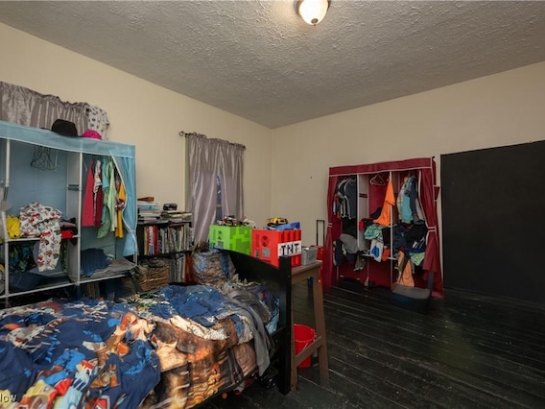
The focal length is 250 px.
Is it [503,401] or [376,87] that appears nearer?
[503,401]

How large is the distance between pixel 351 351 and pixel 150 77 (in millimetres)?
3829

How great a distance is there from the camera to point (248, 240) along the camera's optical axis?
2408 millimetres

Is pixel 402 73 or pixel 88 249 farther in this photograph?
pixel 402 73

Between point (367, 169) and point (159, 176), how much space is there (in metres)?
3.02

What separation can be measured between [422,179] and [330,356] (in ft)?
8.37

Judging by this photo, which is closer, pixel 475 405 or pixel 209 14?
pixel 475 405

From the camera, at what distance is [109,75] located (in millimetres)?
2969

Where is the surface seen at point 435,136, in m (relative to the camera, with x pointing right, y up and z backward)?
(2.32, 0.96, -3.60)

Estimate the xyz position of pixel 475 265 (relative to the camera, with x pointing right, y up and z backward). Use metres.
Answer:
(2.67, -0.80, -3.34)

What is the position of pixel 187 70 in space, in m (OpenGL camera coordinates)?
(-1.04, 1.64, -3.07)

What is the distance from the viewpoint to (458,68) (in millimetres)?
3033

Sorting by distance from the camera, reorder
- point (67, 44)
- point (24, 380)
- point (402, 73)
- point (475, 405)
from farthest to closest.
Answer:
point (402, 73)
point (67, 44)
point (475, 405)
point (24, 380)

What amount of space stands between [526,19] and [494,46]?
0.39 metres

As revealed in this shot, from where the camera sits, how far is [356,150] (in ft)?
14.0

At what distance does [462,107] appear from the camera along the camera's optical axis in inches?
134

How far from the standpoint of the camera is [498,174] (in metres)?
3.20

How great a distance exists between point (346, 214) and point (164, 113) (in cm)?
306

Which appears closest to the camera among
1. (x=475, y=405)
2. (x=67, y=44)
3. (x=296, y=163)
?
(x=475, y=405)

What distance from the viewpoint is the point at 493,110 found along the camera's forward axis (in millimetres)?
3202

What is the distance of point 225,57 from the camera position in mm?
2781

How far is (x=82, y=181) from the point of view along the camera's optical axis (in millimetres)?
2371

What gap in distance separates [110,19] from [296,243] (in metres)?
2.54
